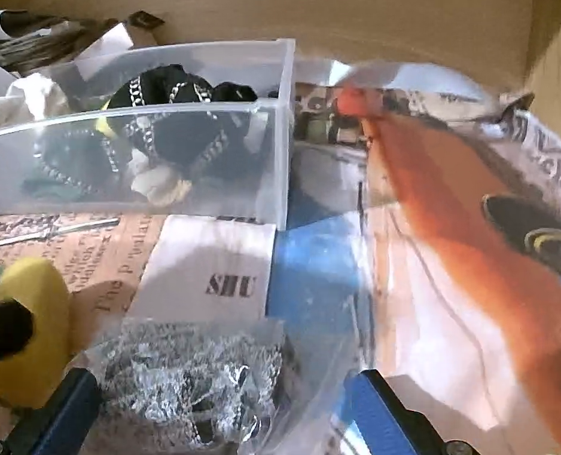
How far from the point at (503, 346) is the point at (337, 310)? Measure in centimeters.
8.0 cm

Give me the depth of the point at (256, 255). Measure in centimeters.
19.1 cm

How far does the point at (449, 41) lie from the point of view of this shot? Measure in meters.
0.344 m

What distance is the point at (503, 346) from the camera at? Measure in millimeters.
135 mm

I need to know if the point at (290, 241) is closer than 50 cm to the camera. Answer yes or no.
Yes

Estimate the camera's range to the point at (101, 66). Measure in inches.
12.0 in

